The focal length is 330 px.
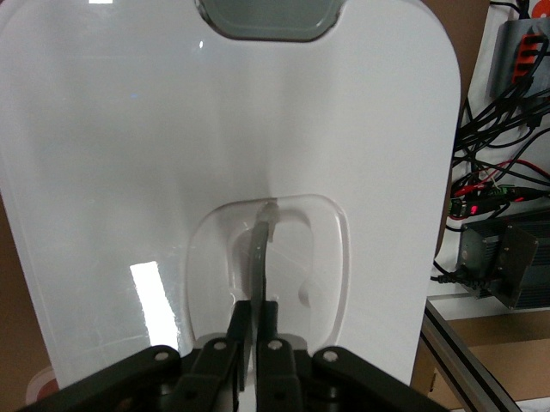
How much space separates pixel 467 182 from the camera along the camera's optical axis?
51.8 centimetres

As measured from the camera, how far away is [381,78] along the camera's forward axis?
18.1cm

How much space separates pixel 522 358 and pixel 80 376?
741 millimetres

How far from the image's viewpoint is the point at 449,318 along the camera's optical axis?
0.649 m

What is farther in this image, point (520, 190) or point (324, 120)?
point (520, 190)

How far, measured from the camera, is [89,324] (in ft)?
0.684

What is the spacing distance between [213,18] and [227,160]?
69mm

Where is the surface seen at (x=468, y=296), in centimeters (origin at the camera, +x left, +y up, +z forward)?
(-36.6, -16.7, 63.2)

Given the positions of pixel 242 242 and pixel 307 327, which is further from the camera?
pixel 307 327

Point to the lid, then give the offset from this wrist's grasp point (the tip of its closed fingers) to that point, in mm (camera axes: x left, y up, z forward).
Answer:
(129, 154), offset (68, 91, 11)

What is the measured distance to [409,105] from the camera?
7.44 inches

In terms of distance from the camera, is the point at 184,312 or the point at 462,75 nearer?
the point at 184,312

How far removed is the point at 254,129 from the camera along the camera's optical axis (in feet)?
0.591

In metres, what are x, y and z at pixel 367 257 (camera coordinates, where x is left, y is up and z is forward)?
(-0.060, -0.032, 0.221)

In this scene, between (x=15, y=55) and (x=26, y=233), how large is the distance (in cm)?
9.1

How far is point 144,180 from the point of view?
181mm

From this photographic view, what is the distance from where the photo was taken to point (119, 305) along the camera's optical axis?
0.677 ft

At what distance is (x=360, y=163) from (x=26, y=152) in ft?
0.588
